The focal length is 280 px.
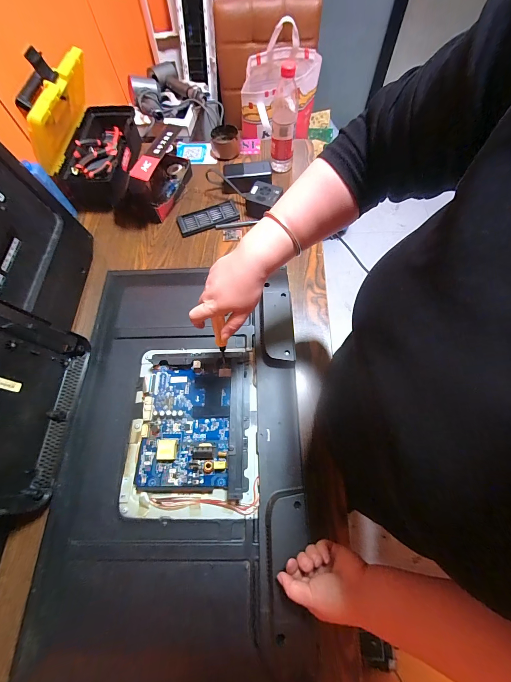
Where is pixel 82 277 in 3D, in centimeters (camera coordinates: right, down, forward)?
(-38.8, -14.3, 62.9)

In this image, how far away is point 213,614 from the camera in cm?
37.1

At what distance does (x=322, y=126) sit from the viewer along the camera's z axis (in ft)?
4.731

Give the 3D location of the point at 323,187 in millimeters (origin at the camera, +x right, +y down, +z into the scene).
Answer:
(73, -164, 301)

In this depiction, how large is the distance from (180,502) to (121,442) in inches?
5.56

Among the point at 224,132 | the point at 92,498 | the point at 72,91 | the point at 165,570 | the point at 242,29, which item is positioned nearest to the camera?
the point at 165,570

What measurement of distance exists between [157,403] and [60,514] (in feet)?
0.714

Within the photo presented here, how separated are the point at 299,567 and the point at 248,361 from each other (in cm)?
30.5

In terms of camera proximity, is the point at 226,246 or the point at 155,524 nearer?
the point at 155,524

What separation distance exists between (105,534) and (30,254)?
501 mm

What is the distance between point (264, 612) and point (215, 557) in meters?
0.088

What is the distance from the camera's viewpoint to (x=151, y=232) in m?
0.690

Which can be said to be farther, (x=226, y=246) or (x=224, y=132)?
(x=224, y=132)

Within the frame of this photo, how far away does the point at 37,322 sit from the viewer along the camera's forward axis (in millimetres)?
473

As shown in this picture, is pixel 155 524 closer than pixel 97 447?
Yes

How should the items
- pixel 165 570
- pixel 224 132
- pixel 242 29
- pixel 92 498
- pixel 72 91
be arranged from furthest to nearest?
1. pixel 242 29
2. pixel 224 132
3. pixel 72 91
4. pixel 92 498
5. pixel 165 570

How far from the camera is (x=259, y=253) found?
326 millimetres

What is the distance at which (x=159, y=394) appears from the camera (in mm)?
491

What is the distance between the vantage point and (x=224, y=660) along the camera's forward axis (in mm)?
353

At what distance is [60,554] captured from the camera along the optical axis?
411 mm

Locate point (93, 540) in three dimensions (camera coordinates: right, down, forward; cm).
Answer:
(-23.7, 29.2, 41.0)

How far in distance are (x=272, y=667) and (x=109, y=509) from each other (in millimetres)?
295

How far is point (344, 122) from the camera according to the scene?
2055 mm
